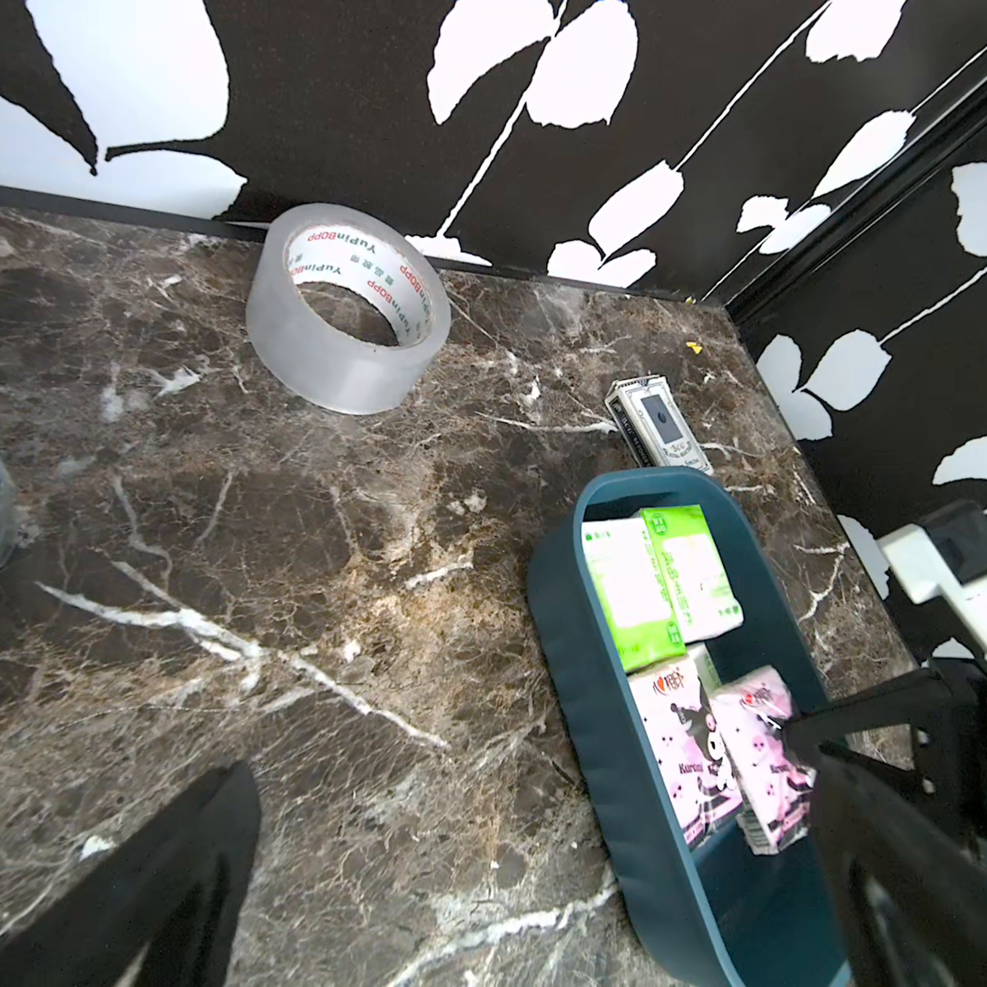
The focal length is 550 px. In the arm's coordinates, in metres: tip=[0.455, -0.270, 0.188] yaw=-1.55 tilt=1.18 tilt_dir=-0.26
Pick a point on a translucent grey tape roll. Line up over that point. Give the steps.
Translucent grey tape roll: pixel (331, 244)
Spot straight below the gripper: (291, 854)
Offset right in the picture ≈ -0.057 m, ignoring height (the point only appears right of the landing spot because of the viewpoint)
Offset up in the picture ≈ 0.268 m
Picture right, in the arm's axes = (cos(yaw), sin(yaw)) = (cos(-1.55), sin(-1.55)) = (0.021, -1.000)
Picture up, in the arm's axes = (-sin(yaw), cos(yaw)) = (1.000, 0.021)
Move = offset right * picture right + offset up * picture up = -0.057 * (0.021, -1.000) + 0.268 * (1.000, 0.021) = (0.267, 0.063) m
Target = tip + move = (0.455, -0.270) + (0.267, 0.063) = (0.722, -0.207) m
Distance to move = sqrt(0.267^2 + 0.063^2) = 0.274 m
Lined up already (within 0.02 m)? 0.274 >= 0.02, so no
